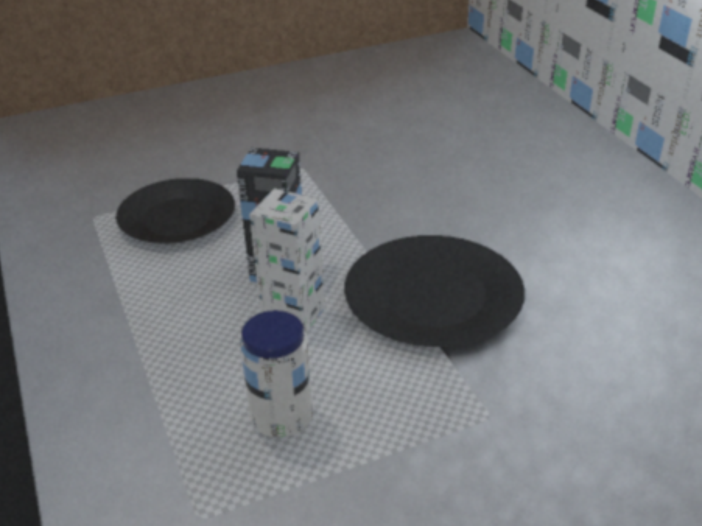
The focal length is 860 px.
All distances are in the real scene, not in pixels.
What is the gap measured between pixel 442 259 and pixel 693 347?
0.388 m

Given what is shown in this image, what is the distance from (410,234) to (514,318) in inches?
10.68

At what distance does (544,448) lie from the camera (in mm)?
1053

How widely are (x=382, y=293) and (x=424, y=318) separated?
0.274ft

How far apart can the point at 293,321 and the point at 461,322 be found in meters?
0.311

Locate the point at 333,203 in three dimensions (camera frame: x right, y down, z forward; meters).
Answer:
(-0.030, -0.104, 1.506)

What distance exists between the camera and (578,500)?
39.00 inches

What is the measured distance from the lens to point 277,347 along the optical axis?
98.9 centimetres

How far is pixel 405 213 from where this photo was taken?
147.4 centimetres

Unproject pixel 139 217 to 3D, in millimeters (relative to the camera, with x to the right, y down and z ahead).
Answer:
(-362, -78, 1472)

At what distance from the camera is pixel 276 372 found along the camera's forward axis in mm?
1002

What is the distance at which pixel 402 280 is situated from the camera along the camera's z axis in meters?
1.319

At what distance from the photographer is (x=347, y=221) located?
1.459 meters

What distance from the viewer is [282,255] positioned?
1.155 m

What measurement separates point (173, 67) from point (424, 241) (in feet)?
2.648

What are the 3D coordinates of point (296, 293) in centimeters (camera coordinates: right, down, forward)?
(-7.5, 4.2, 118.4)

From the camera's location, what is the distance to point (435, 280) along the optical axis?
1.318 metres

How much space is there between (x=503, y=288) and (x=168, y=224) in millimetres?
570

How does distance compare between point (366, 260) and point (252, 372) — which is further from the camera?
point (366, 260)
